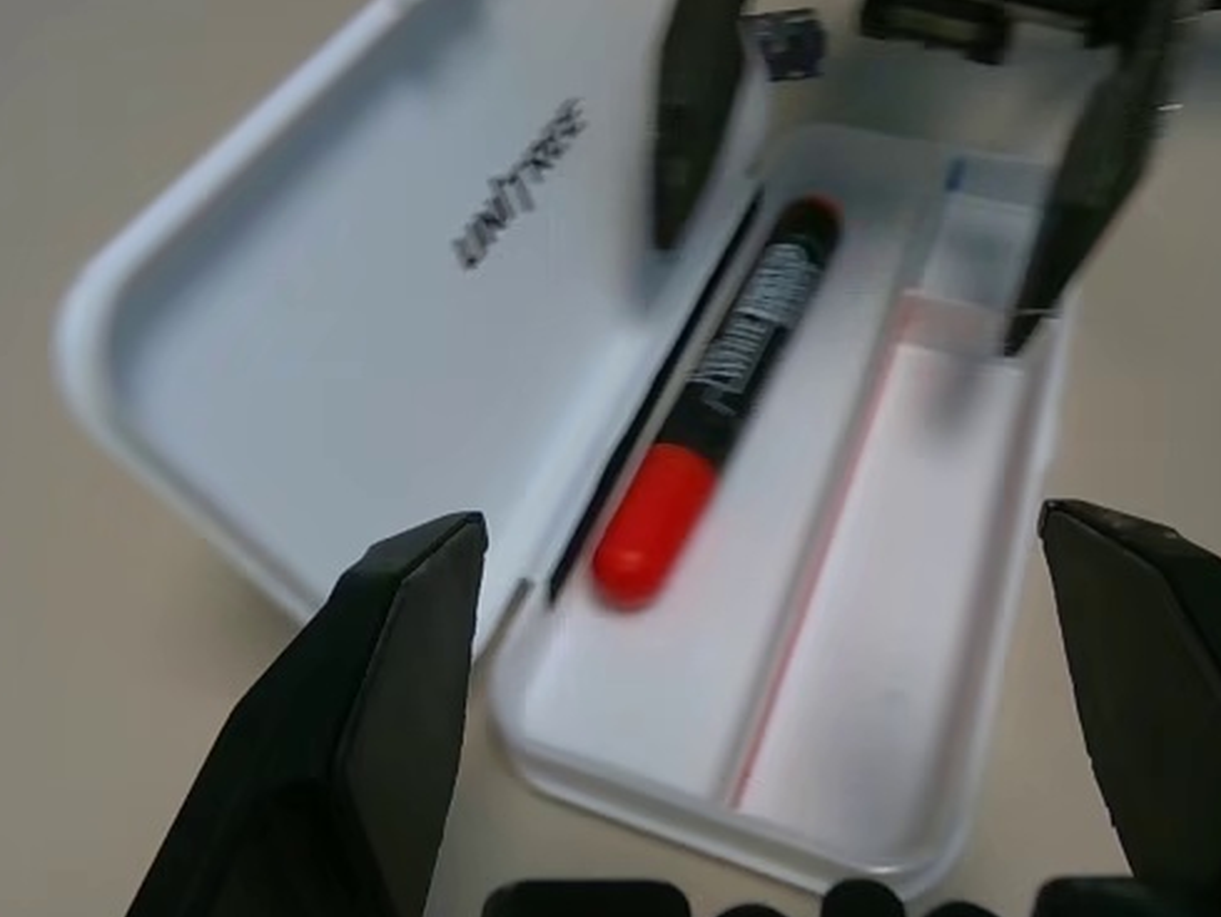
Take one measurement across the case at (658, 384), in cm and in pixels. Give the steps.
Actual size ≈ 15.9 cm
Edges: (275, 93), (1004, 646)
Size in the image = √((1004 − 275)² + (646 − 93)²) = 915 px
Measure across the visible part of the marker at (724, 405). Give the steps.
Actual size ≈ 1.5 cm
Edges: (687, 385), (748, 418)
Size in the image = √((748 − 687)² + (418 − 385)²) = 69 px
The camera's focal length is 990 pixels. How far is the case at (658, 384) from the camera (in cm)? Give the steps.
Depth = focal length × actual size / size in the image = 990 × 15.9 / 915 = 17.2 cm
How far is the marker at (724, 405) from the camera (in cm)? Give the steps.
Depth = focal length × actual size / size in the image = 990 × 1.5 / 69 = 21.5 cm
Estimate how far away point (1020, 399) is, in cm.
22.8
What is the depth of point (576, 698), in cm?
18.2
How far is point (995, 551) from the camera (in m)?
0.20
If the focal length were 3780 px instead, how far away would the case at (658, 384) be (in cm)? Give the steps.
Depth = focal length × actual size / size in the image = 3780 × 15.9 / 915 = 65.7 cm
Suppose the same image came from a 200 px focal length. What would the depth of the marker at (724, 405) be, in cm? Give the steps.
Depth = focal length × actual size / size in the image = 200 × 1.5 / 69 = 4.3 cm
